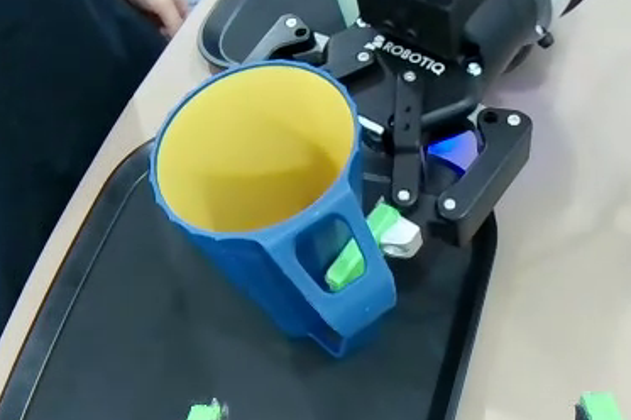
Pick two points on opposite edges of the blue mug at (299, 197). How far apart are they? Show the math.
Actual size ≈ 12.1 cm
Endpoints: (196, 89), (395, 298)
Size in the image = √((395 - 196)² + (298 - 89)²) = 289 px
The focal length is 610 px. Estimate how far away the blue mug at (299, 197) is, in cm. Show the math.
Distance = focal length × actual size / size in the image = 610 × 12.1 / 289 = 25.5 cm
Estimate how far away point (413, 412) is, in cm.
29.7
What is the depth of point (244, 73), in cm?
22.7
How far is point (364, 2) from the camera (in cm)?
26.0
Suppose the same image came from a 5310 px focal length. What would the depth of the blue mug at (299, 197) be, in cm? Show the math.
Distance = focal length × actual size / size in the image = 5310 × 12.1 / 289 = 222.3 cm
